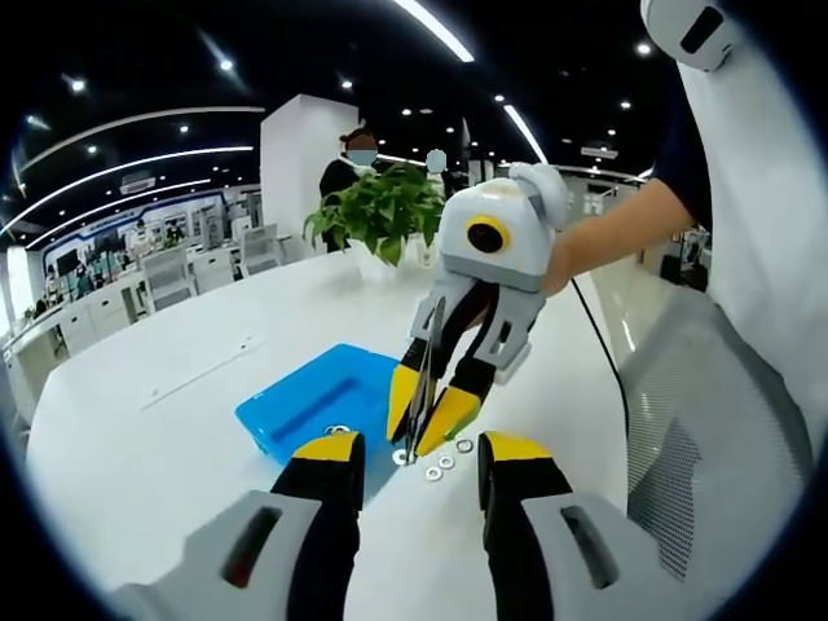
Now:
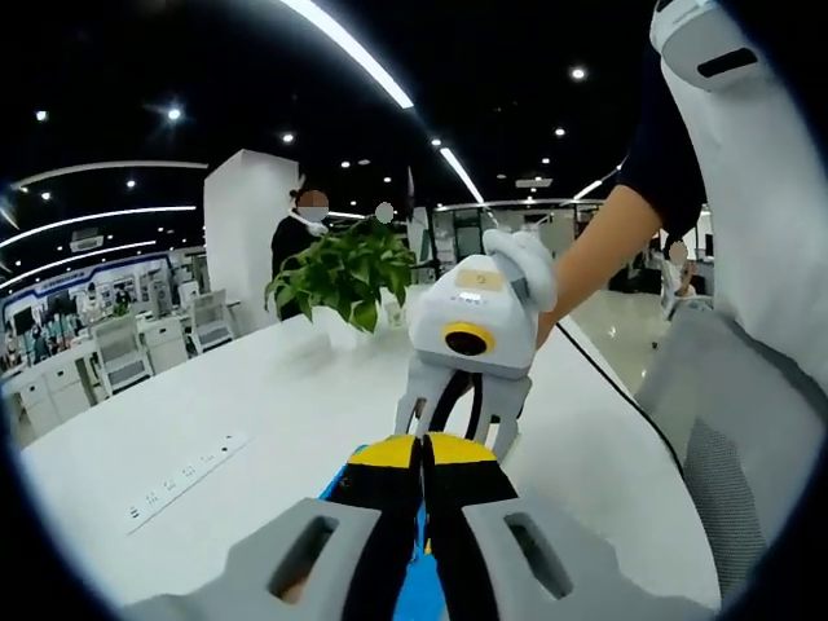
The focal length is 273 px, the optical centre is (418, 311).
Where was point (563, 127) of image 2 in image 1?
[629, 100]
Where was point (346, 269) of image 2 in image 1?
[376, 207]
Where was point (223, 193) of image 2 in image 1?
[279, 135]
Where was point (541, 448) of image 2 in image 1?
[501, 385]
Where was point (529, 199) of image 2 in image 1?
[594, 169]
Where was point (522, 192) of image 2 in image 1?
[587, 160]
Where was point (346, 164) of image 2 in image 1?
[407, 112]
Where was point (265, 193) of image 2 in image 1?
[323, 136]
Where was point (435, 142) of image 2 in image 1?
[498, 98]
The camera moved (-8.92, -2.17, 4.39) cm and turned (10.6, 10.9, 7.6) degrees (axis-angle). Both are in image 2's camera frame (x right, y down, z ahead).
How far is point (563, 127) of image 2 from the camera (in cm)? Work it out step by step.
Same point in image 1: (629, 100)
Lens distortion: too large to triangulate
Estimated depth ≈ 305.8 cm
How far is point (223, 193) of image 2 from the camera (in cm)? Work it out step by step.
Same point in image 1: (279, 135)
Lens distortion: too large to triangulate
Estimated depth ≈ 252.2 cm
